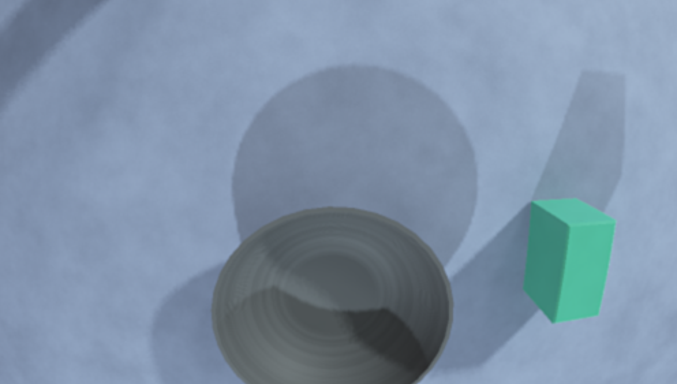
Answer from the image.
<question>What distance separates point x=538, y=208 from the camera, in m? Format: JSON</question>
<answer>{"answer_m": 0.272}</answer>
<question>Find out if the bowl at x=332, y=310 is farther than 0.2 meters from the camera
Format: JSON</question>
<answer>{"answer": true}</answer>
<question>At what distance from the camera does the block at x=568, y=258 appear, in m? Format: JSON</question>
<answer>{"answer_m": 0.237}</answer>
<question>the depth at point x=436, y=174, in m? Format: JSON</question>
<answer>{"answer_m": 0.277}</answer>
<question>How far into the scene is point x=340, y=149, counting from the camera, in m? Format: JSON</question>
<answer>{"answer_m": 0.271}</answer>
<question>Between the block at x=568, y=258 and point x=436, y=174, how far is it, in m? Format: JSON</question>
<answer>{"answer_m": 0.103}</answer>
